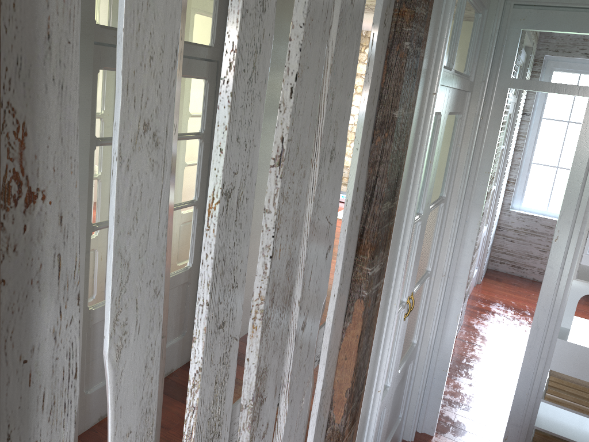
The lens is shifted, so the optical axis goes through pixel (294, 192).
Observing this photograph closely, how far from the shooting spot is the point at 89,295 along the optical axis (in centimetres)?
381

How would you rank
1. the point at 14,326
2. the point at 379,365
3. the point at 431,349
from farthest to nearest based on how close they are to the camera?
1. the point at 431,349
2. the point at 379,365
3. the point at 14,326

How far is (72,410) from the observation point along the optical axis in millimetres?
583

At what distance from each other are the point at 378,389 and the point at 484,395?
2236 millimetres

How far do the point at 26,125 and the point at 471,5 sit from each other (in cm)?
223

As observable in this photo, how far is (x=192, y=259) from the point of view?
339 centimetres

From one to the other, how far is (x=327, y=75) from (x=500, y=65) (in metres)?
2.00

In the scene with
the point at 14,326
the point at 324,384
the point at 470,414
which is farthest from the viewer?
the point at 470,414

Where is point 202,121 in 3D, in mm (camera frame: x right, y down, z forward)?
(-574, -443, 3189)

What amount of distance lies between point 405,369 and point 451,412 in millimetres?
1030

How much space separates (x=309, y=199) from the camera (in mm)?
1089

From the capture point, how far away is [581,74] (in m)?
2.58

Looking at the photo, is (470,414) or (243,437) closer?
(243,437)

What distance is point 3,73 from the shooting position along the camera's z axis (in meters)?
0.43

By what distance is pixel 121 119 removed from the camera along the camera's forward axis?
22.1 inches

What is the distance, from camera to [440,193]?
2.60 meters

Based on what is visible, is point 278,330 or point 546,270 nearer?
point 278,330

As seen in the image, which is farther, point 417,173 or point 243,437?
point 417,173

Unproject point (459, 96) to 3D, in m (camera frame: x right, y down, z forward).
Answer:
(0.77, -0.45, 2.39)

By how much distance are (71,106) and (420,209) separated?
1883 mm

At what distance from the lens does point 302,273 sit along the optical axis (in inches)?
44.4

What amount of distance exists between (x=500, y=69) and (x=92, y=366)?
2.72 m

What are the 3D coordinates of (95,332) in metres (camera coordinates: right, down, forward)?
(-1.07, 0.76, 2.75)
